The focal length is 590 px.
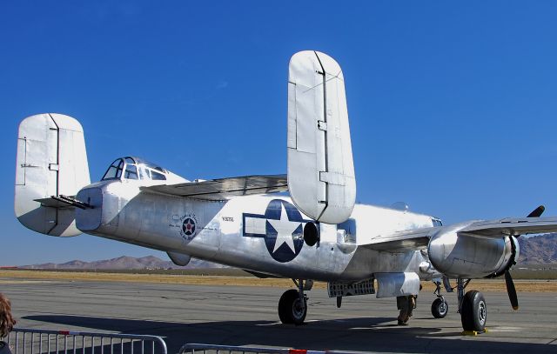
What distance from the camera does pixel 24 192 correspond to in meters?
15.0

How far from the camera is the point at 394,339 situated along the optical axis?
15.5 metres

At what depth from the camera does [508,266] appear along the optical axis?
1659cm

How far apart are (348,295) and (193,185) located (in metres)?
8.06

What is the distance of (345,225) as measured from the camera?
698 inches

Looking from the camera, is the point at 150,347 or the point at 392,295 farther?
the point at 392,295

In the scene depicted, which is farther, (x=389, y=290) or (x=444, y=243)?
(x=389, y=290)

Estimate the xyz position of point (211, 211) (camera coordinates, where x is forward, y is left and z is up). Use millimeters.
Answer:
(14344, 1630, -852)

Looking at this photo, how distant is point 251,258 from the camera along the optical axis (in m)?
15.2

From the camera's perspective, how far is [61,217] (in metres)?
15.2

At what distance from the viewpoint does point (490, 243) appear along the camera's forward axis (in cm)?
1577

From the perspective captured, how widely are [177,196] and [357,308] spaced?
1593 centimetres

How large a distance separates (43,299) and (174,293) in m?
9.71

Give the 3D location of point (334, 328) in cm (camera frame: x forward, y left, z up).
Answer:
(1819, -174, -470)

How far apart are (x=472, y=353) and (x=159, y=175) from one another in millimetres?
8125

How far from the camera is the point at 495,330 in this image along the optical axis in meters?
17.2

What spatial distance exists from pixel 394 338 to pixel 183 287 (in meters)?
35.6

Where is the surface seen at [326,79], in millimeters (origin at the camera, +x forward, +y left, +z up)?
(11227, -926, 1868)

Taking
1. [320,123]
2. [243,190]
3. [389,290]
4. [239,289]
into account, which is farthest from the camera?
[239,289]

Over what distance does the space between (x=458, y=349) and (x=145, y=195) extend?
315 inches

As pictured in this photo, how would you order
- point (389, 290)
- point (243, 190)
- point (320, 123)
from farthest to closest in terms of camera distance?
1. point (389, 290)
2. point (243, 190)
3. point (320, 123)

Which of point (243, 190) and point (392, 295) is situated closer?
point (243, 190)

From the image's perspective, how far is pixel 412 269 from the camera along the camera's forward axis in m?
19.3
